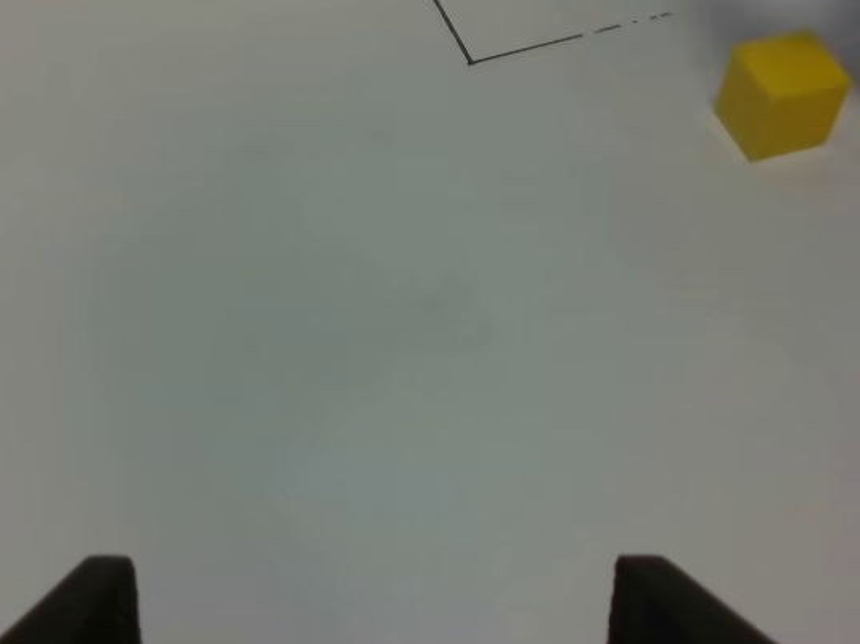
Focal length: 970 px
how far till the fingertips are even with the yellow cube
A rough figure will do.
37 cm
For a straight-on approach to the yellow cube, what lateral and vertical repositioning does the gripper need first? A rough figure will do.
Right: 20 cm and up: 1 cm
